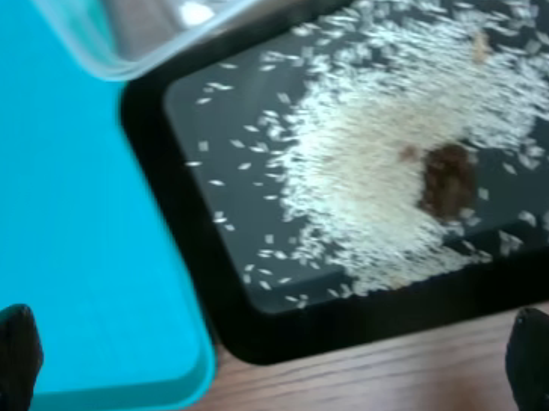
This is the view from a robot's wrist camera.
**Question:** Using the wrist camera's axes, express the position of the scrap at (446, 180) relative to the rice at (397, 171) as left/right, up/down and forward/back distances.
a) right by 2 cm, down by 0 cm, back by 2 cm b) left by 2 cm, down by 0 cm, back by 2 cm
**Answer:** a

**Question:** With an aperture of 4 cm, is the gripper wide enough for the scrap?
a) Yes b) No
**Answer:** a

